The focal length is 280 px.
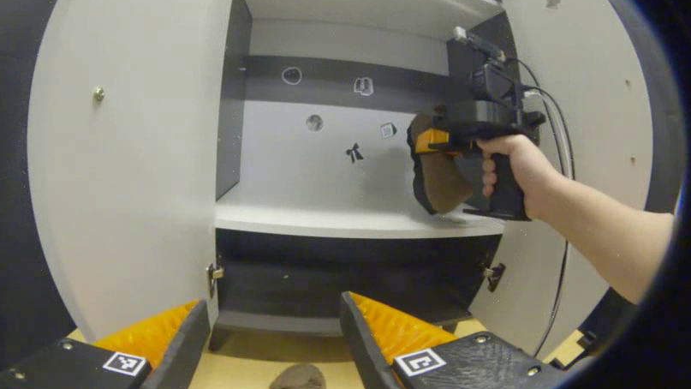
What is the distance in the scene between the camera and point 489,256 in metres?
0.467

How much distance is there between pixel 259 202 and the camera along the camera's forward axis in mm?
428

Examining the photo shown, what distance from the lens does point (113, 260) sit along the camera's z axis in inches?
4.71

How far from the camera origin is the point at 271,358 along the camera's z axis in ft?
1.366

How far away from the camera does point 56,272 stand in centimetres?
7.0

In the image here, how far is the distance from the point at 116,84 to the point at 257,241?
51.2 centimetres

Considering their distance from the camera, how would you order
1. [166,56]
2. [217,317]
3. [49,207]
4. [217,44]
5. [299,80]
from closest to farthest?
[49,207]
[166,56]
[217,44]
[217,317]
[299,80]

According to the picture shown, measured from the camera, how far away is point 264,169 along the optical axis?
0.554 meters

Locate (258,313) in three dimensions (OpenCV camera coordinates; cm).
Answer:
(-12.9, 22.9, 40.2)

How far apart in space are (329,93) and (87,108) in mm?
504

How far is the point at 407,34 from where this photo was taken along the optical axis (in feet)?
1.782

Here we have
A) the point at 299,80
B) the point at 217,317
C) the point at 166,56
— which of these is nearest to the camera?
the point at 166,56

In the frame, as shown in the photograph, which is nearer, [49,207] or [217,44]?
[49,207]

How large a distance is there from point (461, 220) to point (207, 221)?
1.246ft

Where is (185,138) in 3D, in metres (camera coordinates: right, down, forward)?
(-0.147, -0.058, 0.217)

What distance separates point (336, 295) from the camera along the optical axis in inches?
19.54

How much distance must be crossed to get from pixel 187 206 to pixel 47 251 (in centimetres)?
17.8

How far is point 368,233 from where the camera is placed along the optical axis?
347 millimetres

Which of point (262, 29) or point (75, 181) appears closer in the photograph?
point (75, 181)

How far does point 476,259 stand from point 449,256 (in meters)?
0.091

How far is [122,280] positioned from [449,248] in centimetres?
60.0

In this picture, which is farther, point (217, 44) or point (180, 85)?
point (217, 44)

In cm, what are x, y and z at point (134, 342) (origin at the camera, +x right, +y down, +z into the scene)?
(-8.2, 7.8, 7.5)
